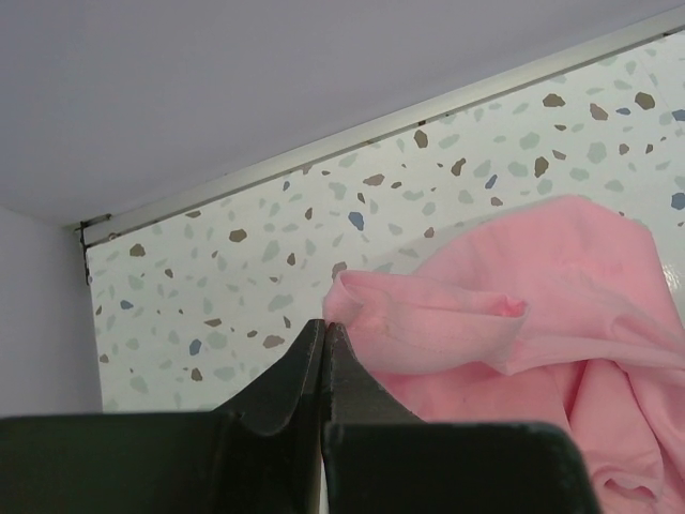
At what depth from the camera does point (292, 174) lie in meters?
0.431

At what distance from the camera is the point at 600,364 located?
30.4cm

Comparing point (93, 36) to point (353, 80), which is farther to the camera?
point (353, 80)

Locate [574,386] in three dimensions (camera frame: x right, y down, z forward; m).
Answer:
(0.170, 0.095, 0.313)

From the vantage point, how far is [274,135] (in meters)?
0.422

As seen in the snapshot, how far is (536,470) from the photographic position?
31 mm

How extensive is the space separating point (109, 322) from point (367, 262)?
277mm

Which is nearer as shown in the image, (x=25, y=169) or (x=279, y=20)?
(x=279, y=20)

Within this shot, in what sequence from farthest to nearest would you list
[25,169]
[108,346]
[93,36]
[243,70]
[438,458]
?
[108,346] > [25,169] > [243,70] > [93,36] > [438,458]

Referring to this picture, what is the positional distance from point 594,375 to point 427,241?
0.170 meters

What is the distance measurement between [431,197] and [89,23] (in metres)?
0.295

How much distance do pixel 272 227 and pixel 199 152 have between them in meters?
0.105

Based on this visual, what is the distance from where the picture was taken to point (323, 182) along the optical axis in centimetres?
42.1

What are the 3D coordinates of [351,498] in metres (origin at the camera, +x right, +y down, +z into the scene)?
(0.000, 0.017, 0.030)

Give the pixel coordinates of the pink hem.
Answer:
(428, 322)

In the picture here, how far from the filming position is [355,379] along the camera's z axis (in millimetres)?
92

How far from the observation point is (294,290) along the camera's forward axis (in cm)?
40.0

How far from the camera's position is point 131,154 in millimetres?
396
